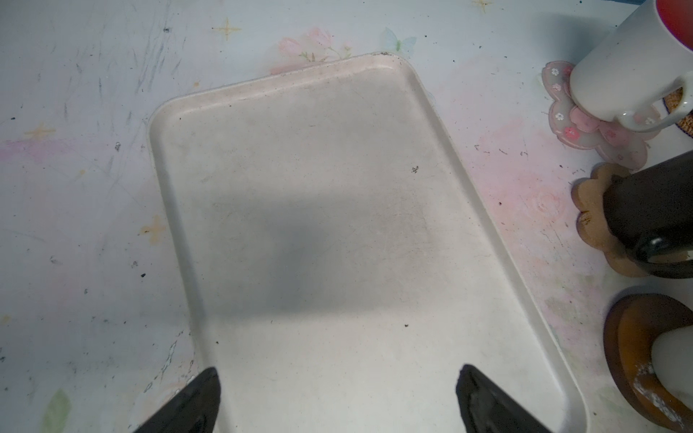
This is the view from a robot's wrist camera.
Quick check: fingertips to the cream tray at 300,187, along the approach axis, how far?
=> 0.156m
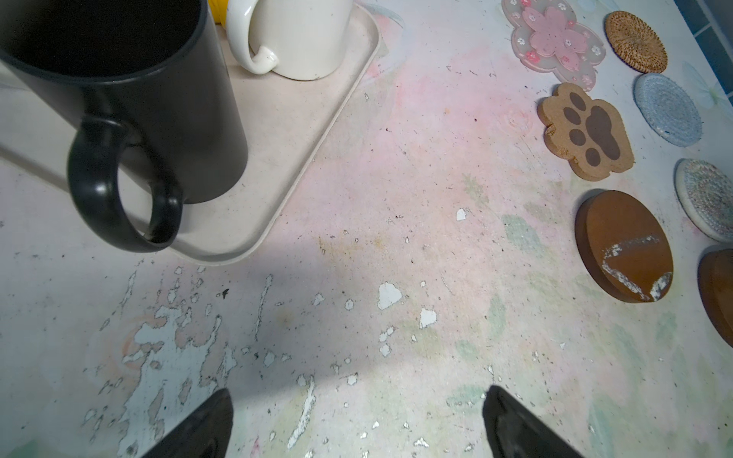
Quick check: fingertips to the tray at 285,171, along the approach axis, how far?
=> 0.143m
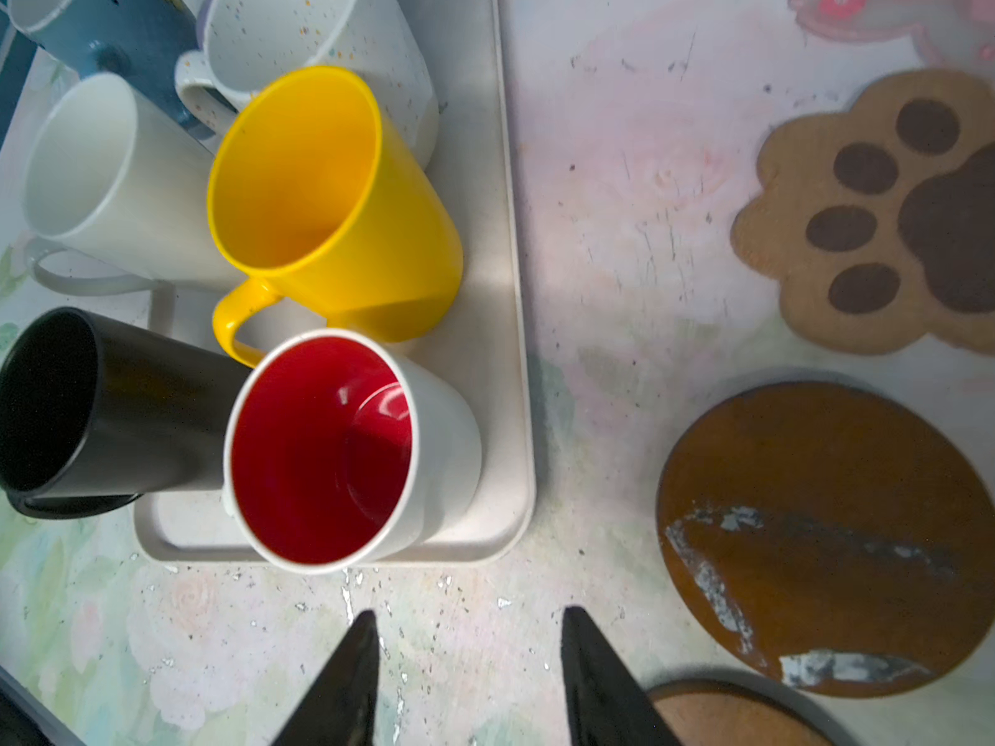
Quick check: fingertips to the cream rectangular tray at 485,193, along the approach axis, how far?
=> 0.209m
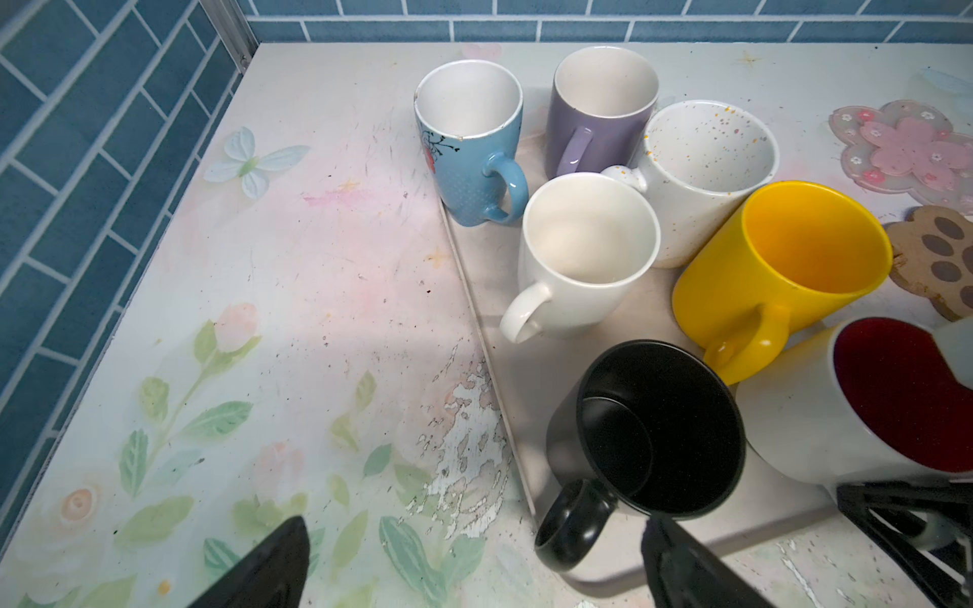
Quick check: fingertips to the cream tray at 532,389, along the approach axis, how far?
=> 0.162m
